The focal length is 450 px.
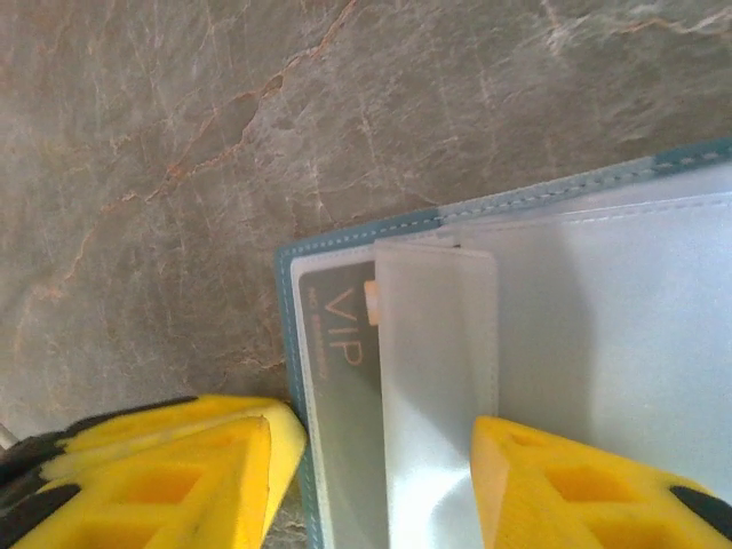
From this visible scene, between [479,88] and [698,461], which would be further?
[479,88]

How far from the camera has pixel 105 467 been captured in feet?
0.230

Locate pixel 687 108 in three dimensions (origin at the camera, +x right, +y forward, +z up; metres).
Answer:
(0.056, 0.077, 0.028)

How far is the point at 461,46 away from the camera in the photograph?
0.338 ft

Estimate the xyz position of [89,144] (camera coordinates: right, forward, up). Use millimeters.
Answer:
(-148, 233, 66)

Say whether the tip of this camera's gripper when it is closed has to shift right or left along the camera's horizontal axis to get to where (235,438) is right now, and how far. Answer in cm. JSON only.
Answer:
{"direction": "left", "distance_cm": 2.5}

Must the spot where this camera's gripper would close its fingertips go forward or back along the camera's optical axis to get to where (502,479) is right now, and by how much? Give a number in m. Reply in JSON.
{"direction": "back", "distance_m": 0.020}

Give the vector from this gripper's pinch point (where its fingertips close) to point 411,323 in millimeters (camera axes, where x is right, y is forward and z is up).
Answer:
(9, 13, 23)

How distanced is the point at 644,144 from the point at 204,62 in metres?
0.151

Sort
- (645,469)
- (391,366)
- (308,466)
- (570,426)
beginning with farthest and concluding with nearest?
(308,466)
(391,366)
(570,426)
(645,469)

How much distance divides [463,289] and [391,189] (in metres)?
0.034

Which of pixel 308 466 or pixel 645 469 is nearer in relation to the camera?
pixel 645 469

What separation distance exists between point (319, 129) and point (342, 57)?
0.021 meters

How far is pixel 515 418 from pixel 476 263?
0.112 feet

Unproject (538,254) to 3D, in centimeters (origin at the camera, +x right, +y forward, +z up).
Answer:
(3.4, 9.1, 0.3)

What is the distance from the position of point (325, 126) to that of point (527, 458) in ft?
0.329

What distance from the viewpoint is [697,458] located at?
76 mm

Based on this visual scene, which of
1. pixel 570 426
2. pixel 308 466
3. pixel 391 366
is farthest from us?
pixel 308 466

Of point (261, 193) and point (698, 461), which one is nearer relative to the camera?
point (698, 461)

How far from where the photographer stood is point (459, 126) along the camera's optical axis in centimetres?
10.4

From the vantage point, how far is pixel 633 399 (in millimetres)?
82

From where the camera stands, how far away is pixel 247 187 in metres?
0.154

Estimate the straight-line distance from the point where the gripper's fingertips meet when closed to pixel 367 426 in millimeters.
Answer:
24

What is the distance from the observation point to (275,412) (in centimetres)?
12.7

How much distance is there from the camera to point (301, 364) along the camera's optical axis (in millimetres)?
133

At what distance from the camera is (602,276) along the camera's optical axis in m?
0.084

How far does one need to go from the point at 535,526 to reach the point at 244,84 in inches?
5.90
